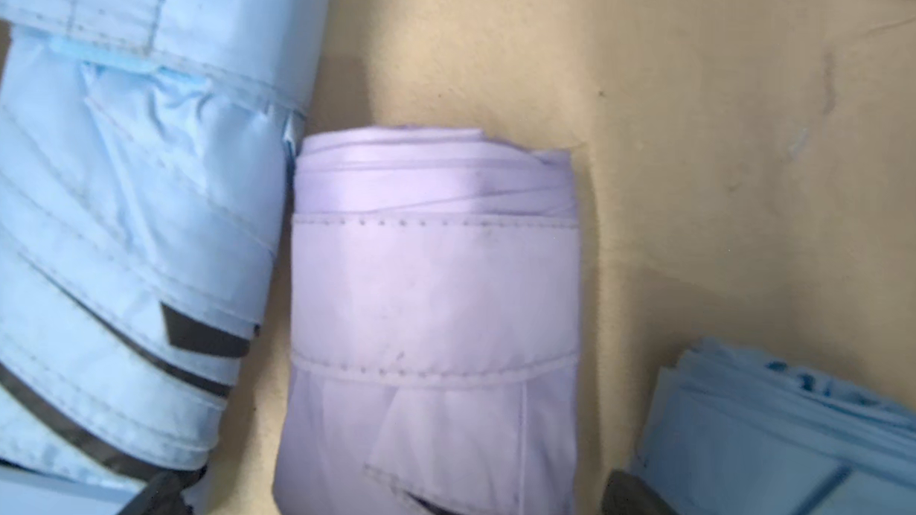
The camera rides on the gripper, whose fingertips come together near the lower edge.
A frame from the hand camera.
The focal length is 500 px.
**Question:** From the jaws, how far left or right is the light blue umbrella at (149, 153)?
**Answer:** 4.8 cm left

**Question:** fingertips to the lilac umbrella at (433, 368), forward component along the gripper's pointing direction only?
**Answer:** 1.1 cm

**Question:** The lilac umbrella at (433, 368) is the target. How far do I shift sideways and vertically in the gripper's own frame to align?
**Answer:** 0.6 cm right; 2.3 cm up

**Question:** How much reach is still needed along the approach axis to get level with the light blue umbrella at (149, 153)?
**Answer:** 2.7 cm

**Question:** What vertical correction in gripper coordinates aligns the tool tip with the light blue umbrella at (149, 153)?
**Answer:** 5.7 cm up

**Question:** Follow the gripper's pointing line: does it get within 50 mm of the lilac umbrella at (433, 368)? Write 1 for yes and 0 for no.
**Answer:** 1

